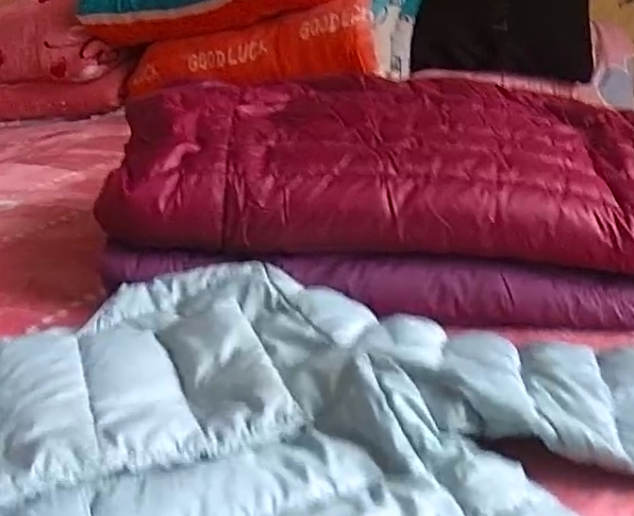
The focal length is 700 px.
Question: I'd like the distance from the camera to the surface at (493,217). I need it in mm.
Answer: 462 mm.

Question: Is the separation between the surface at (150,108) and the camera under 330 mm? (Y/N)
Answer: N.

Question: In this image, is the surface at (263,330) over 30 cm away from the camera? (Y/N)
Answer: Y.

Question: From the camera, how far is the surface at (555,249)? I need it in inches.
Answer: 18.4 in.

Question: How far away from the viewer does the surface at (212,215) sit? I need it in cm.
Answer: 45.7 cm.

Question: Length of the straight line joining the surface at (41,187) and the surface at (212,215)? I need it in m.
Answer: 0.517 m.

